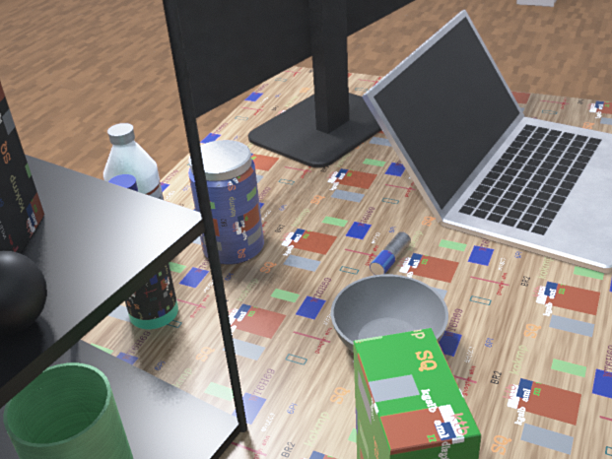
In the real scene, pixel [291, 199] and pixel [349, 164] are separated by 12.1 centimetres, point to point.
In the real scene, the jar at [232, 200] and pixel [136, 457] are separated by 31.9 centimetres, point to point.
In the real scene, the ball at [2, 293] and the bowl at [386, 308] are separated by 48.5 centimetres, point to point.
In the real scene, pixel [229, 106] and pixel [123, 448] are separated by 231.0 centimetres, point to point.
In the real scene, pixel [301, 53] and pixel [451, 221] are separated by 34.5 centimetres, point to point.
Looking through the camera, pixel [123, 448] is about 63.8 centimetres away.
